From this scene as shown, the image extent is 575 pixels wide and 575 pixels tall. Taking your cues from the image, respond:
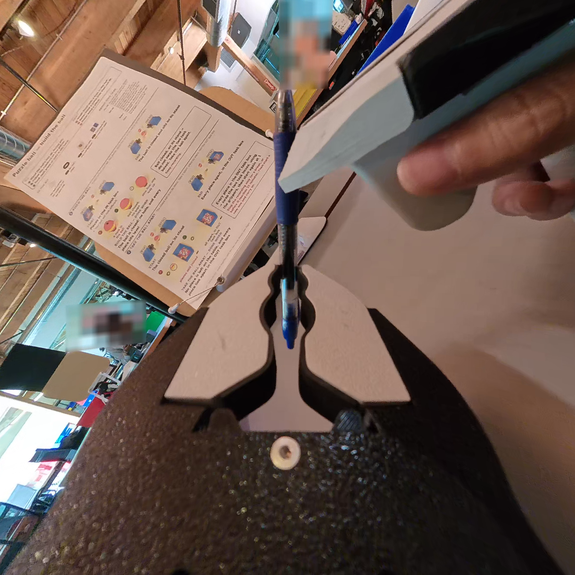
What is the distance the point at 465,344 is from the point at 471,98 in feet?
0.448

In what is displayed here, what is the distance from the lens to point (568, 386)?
10.9 centimetres

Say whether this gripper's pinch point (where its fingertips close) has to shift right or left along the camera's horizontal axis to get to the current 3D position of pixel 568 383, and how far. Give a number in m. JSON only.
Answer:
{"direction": "right", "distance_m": 0.128}

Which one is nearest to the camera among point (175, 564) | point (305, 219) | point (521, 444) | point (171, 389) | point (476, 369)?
point (175, 564)

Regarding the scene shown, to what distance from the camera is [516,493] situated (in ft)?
0.343

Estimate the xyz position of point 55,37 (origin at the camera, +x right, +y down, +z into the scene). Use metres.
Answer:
(-2.845, -3.066, 2.963)

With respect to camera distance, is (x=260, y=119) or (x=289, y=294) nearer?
(x=289, y=294)

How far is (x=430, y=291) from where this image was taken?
0.627 ft

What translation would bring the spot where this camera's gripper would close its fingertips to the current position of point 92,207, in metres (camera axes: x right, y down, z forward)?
(-0.311, -0.118, 0.243)

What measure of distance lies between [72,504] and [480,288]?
21.0 centimetres

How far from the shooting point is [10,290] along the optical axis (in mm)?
4949

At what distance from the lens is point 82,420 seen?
1837 millimetres

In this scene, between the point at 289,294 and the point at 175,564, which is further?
the point at 289,294

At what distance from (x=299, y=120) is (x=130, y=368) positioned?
203.1cm

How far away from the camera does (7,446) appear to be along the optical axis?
408.2 cm

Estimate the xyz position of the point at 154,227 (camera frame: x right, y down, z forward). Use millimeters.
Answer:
(-205, -92, 373)

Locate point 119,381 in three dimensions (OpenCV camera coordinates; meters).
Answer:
(-1.076, 0.607, 1.549)

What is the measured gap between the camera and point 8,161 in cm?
279.9

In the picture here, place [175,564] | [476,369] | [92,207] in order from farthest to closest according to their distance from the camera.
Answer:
[92,207]
[476,369]
[175,564]

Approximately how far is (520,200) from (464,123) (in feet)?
0.173

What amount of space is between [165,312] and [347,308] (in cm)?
78.6

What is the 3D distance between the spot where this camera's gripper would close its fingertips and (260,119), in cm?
36.0

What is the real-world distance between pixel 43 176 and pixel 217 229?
33.0cm

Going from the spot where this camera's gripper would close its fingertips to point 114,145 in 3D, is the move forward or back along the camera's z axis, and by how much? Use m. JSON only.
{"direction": "forward", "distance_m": 0.258}

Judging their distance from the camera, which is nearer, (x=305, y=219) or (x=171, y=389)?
(x=171, y=389)

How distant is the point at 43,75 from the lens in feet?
9.917

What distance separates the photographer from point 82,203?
0.390 metres
